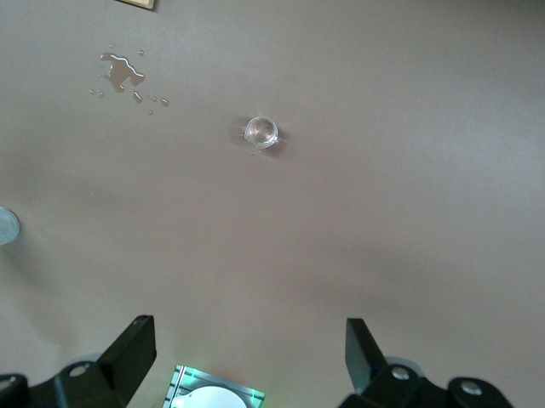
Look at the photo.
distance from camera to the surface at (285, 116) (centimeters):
56.0
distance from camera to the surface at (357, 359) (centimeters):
13.0
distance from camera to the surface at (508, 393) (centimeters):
65.5
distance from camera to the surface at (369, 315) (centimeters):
63.4
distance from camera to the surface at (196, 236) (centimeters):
61.8
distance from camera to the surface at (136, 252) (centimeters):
63.2
